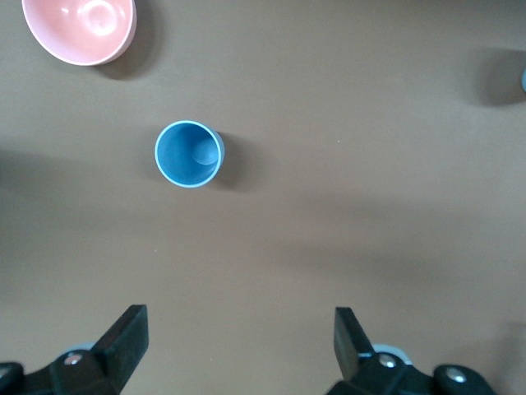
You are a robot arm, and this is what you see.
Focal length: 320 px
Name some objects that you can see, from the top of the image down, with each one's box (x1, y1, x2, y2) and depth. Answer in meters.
- pink bowl: [22, 0, 136, 66], 0.430 m
- blue cup: [155, 120, 224, 188], 0.470 m

